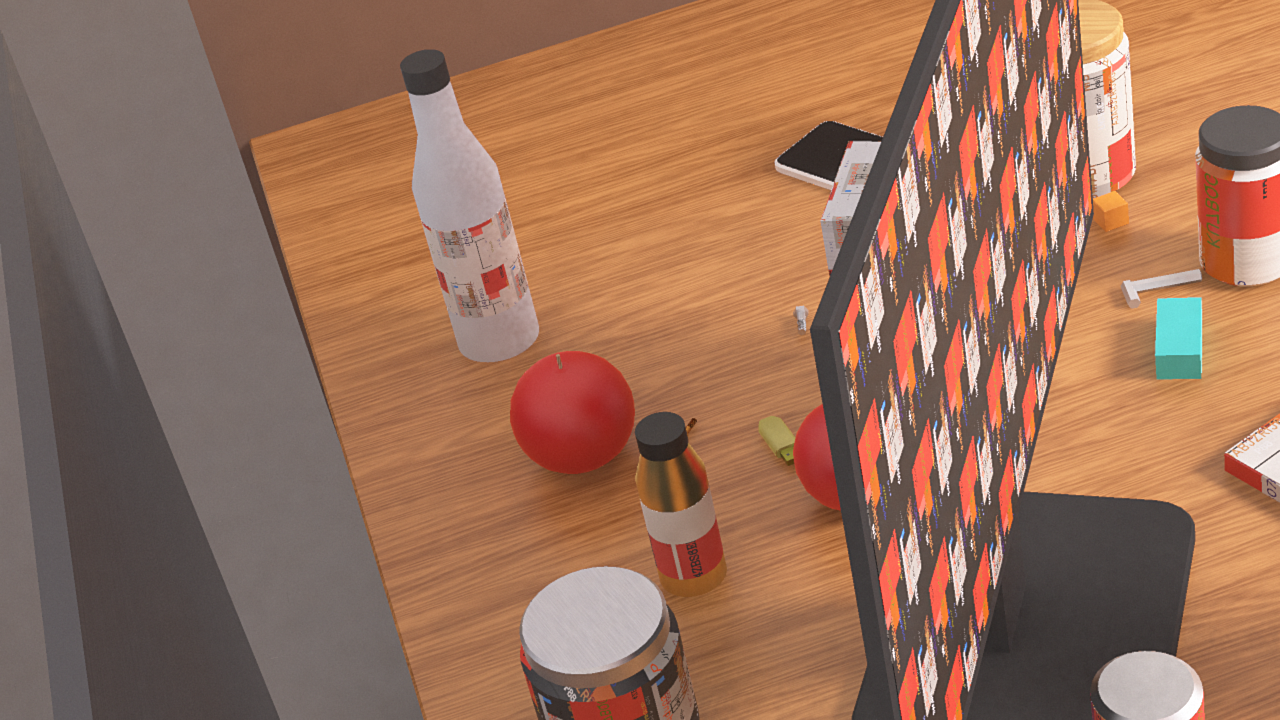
Query: what is distance of the jar seen at (605, 650) to the camera
Report lengths in m. Number only.
Result: 1.23
Query: the depth at the bottle seen at (466, 221), in m? Number only.
Result: 1.54
Query: does the point at (592, 573) sit closer to the lens than the USB stick seen at (778, 438) does
(Y/N)
Result: Y
Query: What distance separates the block seen at (1179, 338) from the camera, in m? Number only.
Result: 1.47
Query: Calculate the distance from the jar seen at (605, 650) to the bottle seen at (466, 221). Report lengths in m. Number only.
Result: 0.41
